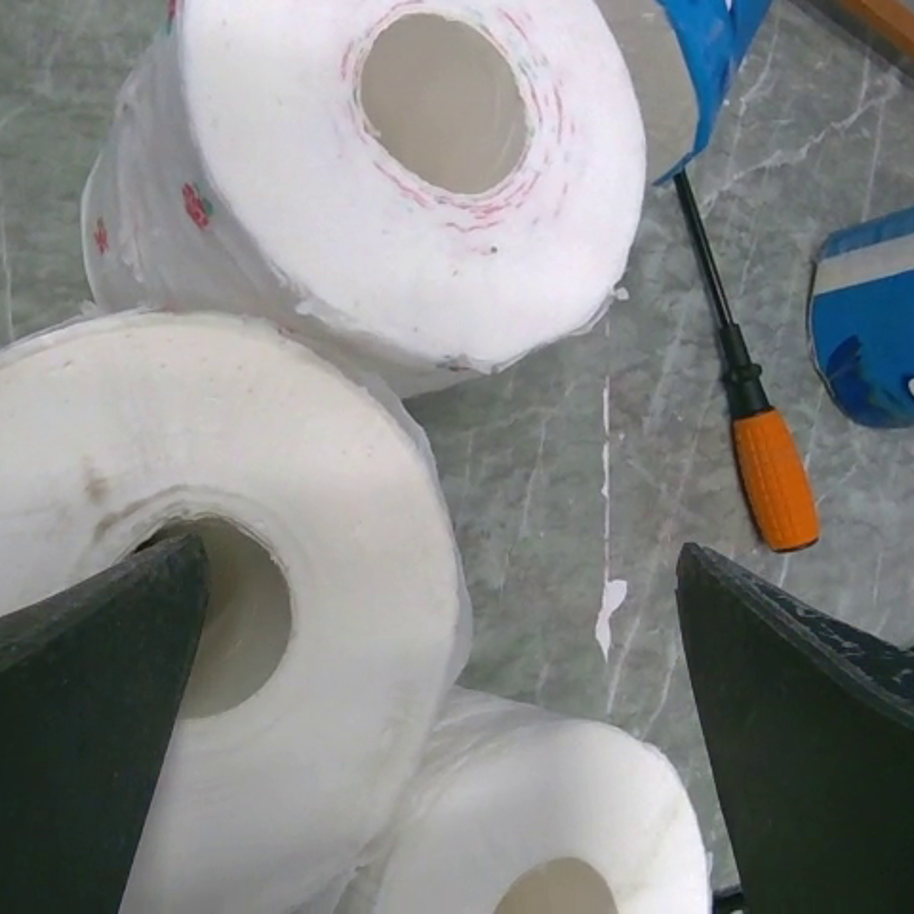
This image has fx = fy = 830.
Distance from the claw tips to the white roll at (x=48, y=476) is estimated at 2.6 in.
